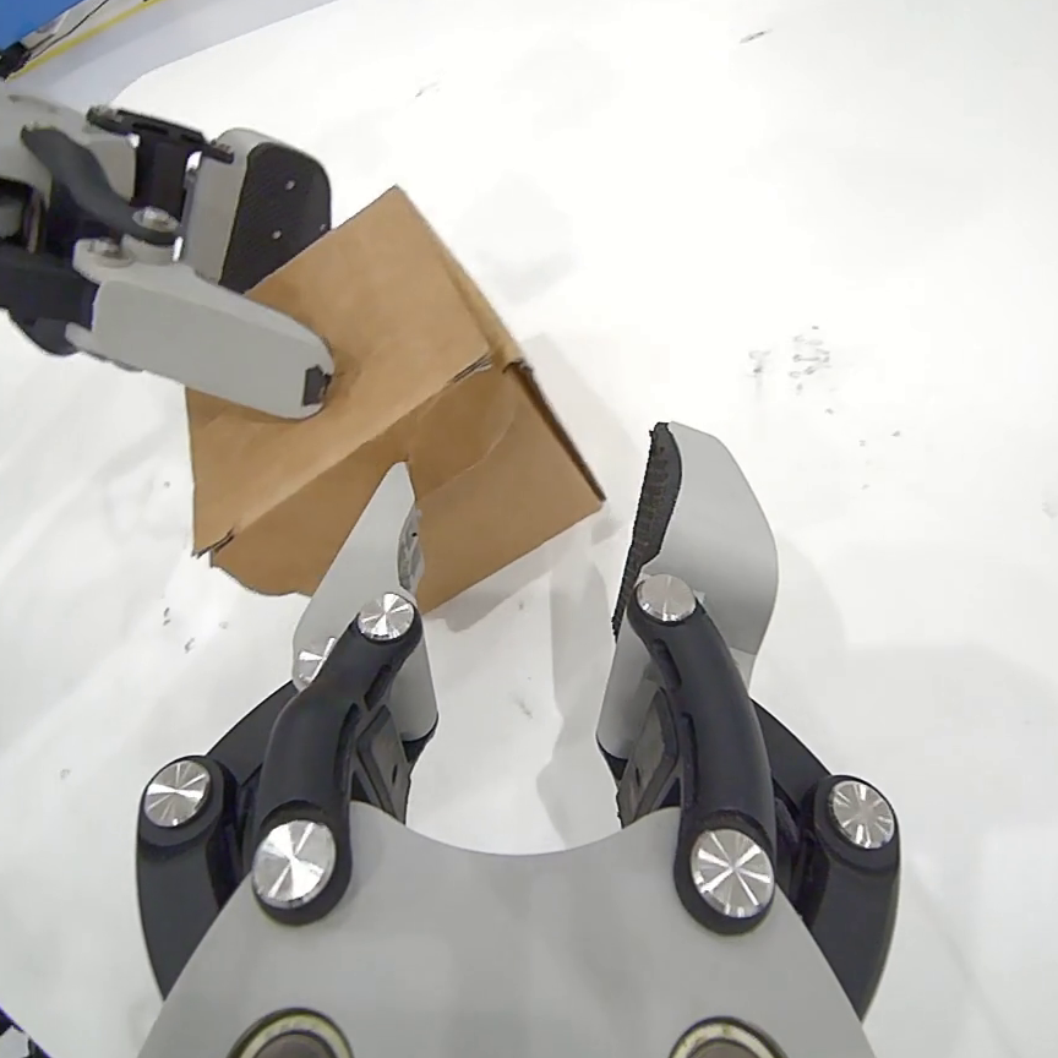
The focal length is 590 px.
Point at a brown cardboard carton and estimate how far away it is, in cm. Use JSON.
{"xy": [432, 385], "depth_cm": 12.3}
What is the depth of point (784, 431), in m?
0.174
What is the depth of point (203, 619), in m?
0.231
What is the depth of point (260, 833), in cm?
6.1
